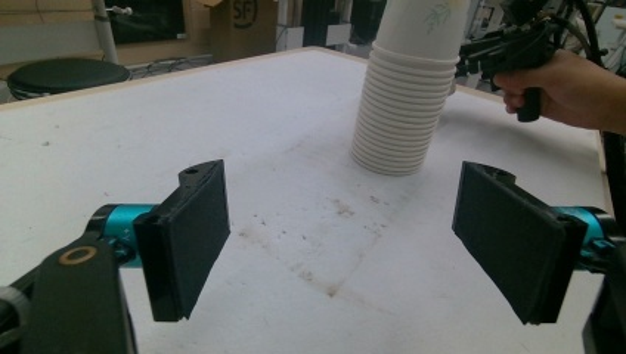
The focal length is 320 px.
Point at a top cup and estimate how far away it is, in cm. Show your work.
Location: (422, 24)
Endpoints: (378, 30), (462, 30)
Span in pixels = 462 - 378 = 84 px
Actual span ≈ 6.1 cm
Distance from the camera = focal length · actual span / span in pixels = 320 · 6.1 / 84 = 23.2 cm
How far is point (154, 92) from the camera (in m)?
0.39
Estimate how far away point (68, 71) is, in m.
0.99
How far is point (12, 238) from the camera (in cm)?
18.8
